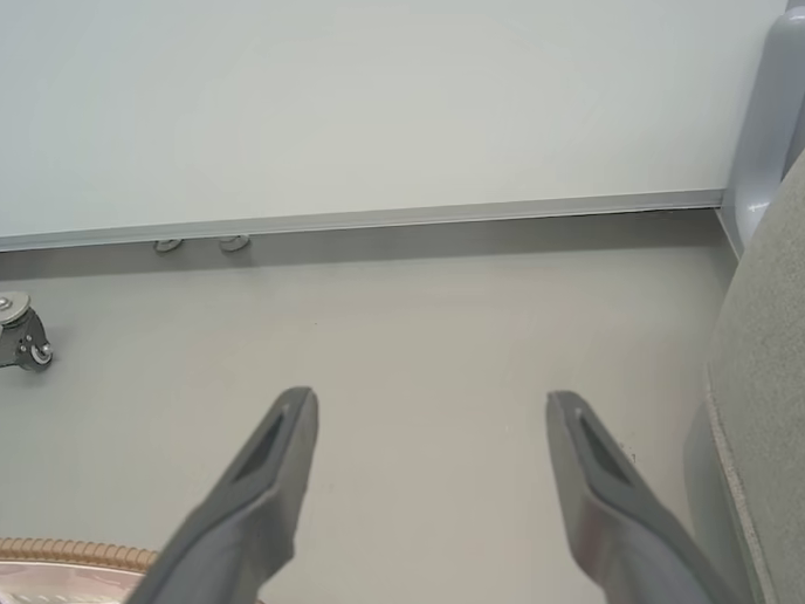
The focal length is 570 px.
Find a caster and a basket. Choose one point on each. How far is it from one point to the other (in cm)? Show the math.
Caster: at (22, 350), depth ≈ 58.8 cm
Basket: at (54, 572), depth ≈ 31.5 cm
Offset in the image plane ≈ 24.0 cm
Depth offset = 58.8 - 31.5 = 27.3 cm
Straight-line distance = √(offset in the image plane² + depth offset²) = √(24.0² + 27.3²) = 36.3 cm
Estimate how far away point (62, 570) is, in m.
0.313
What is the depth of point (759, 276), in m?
0.287
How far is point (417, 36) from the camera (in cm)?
46.8
